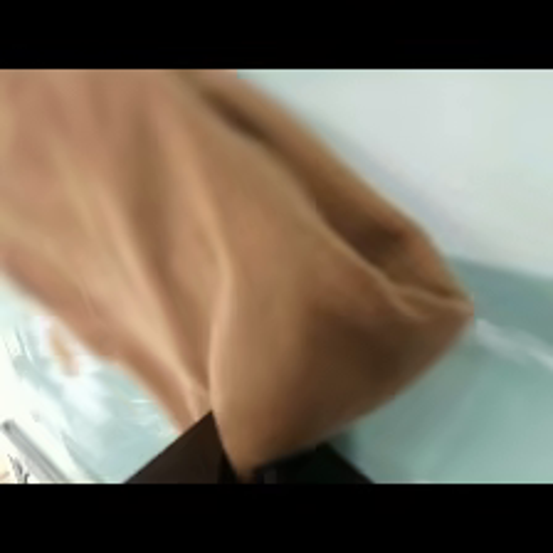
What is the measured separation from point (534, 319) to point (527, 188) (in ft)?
0.109

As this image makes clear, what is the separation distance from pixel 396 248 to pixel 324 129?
0.136 feet

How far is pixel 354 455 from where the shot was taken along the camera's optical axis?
0.711ft

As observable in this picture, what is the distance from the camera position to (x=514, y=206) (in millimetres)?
134

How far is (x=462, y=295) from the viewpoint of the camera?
0.154m

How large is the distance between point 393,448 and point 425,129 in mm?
110

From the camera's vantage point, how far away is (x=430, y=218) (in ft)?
0.501

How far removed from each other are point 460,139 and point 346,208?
0.140 ft

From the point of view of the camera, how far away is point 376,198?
16.4 cm

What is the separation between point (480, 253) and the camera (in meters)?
0.146

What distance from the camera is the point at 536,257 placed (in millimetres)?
135

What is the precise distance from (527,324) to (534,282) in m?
0.012

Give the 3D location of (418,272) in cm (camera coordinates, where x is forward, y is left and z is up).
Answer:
(16.2, -5.1, 1.0)

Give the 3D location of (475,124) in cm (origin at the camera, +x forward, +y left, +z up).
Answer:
(13.3, -5.5, 4.3)

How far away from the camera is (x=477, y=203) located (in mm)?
141

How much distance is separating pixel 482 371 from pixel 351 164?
0.230 feet

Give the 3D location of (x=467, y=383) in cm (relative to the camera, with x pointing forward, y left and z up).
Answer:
(16.4, -6.6, -2.2)

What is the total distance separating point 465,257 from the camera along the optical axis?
150 millimetres
